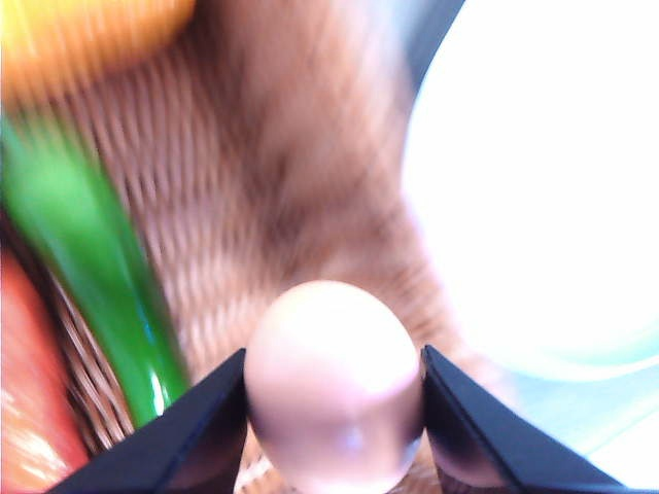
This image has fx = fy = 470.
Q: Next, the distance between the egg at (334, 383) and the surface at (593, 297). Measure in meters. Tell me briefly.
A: approx 0.204 meters
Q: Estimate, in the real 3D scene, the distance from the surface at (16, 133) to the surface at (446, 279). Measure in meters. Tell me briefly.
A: Somewhere around 0.152 meters.
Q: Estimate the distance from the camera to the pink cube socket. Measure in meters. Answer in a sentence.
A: I can't answer that: there isn't a pink cube socket in the photo.
